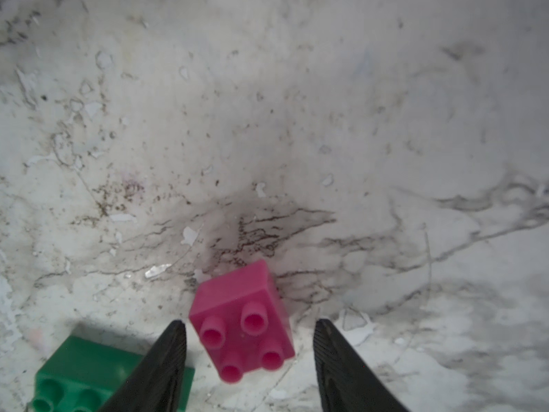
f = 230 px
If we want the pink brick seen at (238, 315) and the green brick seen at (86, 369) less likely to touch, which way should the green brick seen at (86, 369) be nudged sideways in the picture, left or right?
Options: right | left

left

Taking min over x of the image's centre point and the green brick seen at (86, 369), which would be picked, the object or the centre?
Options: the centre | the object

the object

